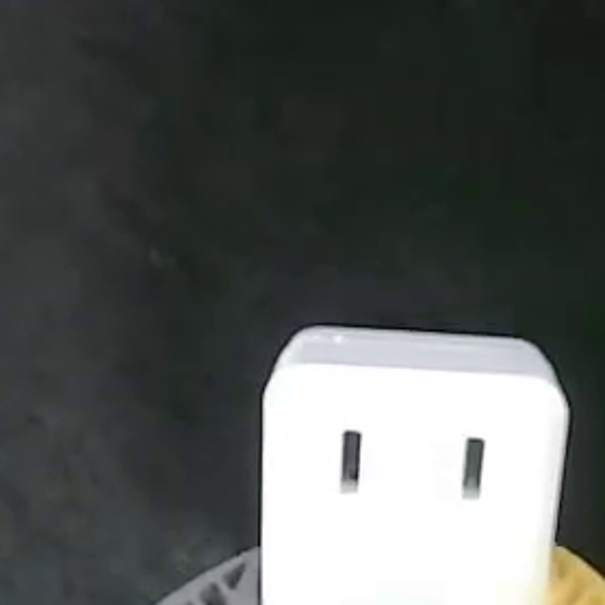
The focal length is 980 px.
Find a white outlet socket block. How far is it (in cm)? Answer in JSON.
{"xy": [410, 443], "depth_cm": 10.0}
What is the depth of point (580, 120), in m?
0.11
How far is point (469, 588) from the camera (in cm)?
10.6
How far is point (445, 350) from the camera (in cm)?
10.3
